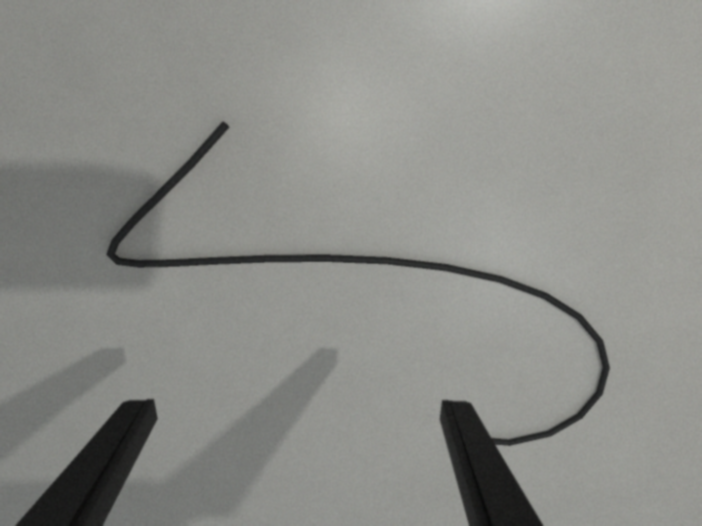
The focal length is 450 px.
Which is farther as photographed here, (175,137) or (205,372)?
(205,372)

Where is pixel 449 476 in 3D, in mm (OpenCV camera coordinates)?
(53, 116, 246)

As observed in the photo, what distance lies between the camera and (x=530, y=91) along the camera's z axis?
16.9 centimetres

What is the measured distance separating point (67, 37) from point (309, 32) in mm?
82

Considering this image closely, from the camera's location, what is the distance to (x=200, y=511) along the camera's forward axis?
24.7cm

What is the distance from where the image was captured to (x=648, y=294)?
206mm

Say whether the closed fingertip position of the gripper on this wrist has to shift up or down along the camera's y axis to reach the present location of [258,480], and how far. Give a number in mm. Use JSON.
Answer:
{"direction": "down", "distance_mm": 76}

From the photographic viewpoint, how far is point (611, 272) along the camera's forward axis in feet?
0.659

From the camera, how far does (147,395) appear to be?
0.705 feet

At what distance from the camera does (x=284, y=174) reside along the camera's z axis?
0.177 meters

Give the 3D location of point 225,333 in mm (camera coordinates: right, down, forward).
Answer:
(-56, 32, 204)

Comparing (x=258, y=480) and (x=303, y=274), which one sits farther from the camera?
(x=258, y=480)

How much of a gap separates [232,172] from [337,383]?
4.28 inches

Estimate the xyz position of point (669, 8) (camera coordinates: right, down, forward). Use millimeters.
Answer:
(112, -90, 160)

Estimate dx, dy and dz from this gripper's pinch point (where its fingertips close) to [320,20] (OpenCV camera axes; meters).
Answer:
(0.003, -0.122, 0.034)

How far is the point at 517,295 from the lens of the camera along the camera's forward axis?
20.3 centimetres

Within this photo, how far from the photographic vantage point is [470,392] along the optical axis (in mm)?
223

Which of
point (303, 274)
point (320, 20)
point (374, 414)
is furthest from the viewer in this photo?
point (374, 414)

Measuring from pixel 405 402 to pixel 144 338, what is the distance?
0.125 meters

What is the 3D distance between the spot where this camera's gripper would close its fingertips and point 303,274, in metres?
0.080

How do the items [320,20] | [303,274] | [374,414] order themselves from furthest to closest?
[374,414], [303,274], [320,20]

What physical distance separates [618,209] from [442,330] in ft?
0.294

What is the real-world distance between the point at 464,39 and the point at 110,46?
0.123 m

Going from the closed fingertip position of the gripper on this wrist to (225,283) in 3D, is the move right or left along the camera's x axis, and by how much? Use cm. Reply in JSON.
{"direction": "left", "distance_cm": 4.0}

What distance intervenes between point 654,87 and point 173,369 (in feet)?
0.757

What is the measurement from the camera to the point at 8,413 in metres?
0.215
